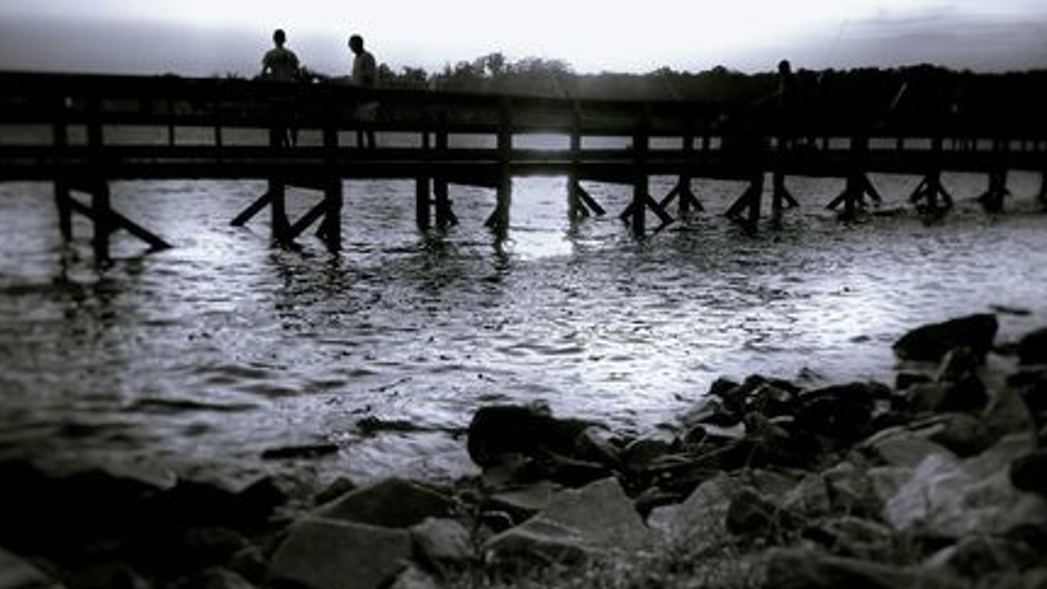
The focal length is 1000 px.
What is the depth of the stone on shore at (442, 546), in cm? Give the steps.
Opposite edges: (413, 543), (473, 543)
Physical size: about 25.7 cm
Size in pixels = 473 - 413 = 60 px
Depth = focal length * physical size / size in pixels = 1000 * 25.7 / 60 = 428.3 cm
